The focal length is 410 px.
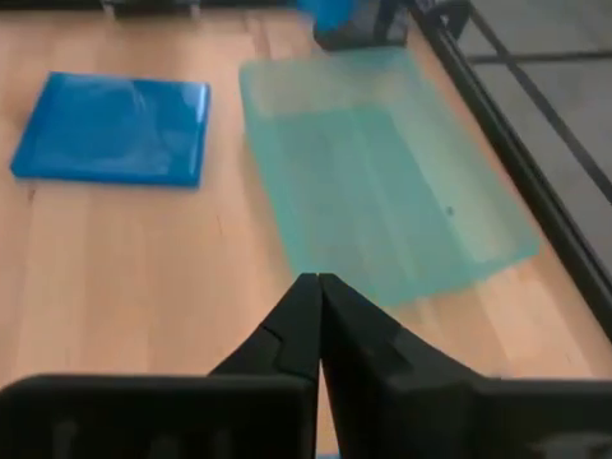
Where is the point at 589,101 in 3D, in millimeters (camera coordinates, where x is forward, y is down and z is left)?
(2050, -611, -1347)

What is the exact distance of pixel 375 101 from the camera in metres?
0.49

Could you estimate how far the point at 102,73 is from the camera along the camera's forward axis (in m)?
0.44

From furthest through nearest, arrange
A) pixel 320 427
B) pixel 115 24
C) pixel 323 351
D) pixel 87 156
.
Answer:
1. pixel 115 24
2. pixel 87 156
3. pixel 320 427
4. pixel 323 351

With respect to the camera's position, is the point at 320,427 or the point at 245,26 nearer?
the point at 320,427

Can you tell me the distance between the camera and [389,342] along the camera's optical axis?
7.0 centimetres

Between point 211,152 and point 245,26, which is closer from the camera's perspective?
point 211,152

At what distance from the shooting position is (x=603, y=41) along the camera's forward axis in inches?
92.94

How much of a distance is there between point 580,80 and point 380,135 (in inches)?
86.36

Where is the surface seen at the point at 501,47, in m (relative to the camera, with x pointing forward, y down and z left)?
(2.182, -0.935, -1.002)

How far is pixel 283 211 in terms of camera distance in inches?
15.24

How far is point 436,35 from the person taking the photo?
55.6 centimetres

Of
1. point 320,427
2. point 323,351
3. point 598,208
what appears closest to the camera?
point 323,351

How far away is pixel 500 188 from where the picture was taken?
437 millimetres

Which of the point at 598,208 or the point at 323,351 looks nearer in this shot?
the point at 323,351

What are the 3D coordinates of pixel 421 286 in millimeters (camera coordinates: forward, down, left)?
(368, 49, -100)

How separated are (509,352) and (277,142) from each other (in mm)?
286

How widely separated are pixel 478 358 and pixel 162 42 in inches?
18.75

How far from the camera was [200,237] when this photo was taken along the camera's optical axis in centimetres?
35.7

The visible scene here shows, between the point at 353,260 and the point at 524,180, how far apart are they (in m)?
0.21

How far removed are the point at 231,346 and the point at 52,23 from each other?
17.65 inches

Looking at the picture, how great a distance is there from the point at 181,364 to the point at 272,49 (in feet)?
1.28

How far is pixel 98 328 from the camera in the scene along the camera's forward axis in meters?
0.30
